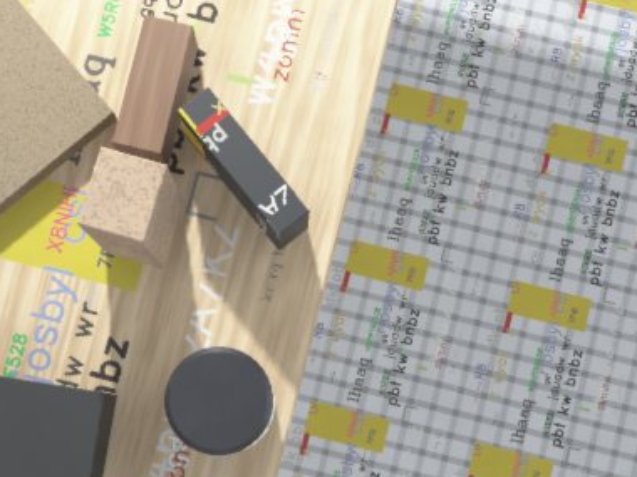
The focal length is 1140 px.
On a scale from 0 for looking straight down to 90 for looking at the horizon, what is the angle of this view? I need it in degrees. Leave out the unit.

10

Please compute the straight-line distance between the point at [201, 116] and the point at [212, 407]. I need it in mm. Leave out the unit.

215

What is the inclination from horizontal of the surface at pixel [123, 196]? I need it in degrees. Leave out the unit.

0

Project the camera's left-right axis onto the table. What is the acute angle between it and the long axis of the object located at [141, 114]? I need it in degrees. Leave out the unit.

77

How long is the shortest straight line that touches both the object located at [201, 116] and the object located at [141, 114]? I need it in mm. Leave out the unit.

7

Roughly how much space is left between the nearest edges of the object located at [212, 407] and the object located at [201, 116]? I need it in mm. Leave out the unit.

89

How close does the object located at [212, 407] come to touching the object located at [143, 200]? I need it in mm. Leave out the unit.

80

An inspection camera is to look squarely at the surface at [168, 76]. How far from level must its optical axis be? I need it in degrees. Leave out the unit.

89

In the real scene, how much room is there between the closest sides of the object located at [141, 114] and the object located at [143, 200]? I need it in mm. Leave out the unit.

20

